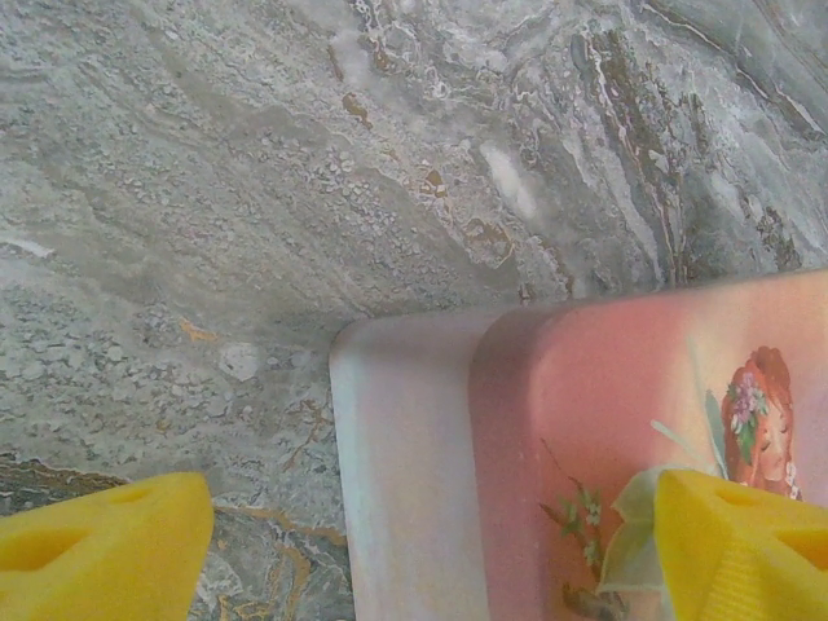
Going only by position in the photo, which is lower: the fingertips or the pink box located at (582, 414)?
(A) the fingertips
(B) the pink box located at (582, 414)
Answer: (A) the fingertips
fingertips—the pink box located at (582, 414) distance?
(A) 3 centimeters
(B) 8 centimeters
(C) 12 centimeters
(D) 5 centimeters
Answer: (A) 3 centimeters
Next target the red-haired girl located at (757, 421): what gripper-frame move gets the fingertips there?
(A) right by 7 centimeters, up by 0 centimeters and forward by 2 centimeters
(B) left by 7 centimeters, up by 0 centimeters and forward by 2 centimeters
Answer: (A) right by 7 centimeters, up by 0 centimeters and forward by 2 centimeters
